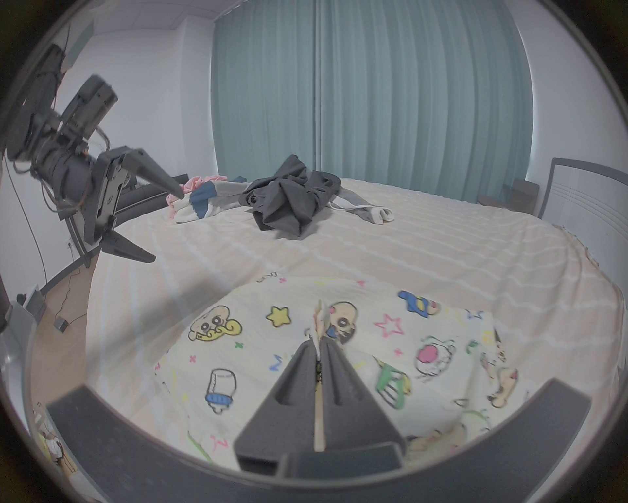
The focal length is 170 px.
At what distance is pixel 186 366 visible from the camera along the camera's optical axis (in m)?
0.098

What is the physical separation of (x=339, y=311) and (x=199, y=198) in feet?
1.936

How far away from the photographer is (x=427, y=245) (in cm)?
34.8

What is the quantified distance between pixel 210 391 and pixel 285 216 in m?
0.331

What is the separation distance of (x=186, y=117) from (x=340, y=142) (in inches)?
77.78

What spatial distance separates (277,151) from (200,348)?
185.4 cm

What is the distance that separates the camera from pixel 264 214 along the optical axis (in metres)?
0.346

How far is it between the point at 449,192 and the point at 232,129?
237.9 cm

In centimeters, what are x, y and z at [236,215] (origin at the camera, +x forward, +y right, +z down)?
(53.4, -25.9, -12.2)

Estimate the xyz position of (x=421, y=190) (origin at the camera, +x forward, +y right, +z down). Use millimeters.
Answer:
(1156, 850, -480)

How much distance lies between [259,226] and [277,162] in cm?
150.0

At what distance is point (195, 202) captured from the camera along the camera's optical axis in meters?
0.497

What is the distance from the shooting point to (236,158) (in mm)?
1842

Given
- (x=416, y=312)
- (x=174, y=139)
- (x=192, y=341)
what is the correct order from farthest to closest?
(x=174, y=139), (x=416, y=312), (x=192, y=341)

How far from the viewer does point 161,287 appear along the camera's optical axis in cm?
23.5

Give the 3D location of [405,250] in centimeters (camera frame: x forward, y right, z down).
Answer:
(33.0, 19.4, -0.3)

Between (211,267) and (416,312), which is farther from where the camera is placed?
(211,267)

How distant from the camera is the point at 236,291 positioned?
0.545 feet

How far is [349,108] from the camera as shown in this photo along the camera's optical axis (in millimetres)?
1097

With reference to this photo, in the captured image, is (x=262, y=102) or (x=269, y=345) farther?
(x=262, y=102)

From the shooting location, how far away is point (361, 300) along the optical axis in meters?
0.155

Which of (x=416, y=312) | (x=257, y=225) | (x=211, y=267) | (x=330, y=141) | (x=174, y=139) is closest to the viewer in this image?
(x=416, y=312)

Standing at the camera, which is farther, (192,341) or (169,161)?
(169,161)
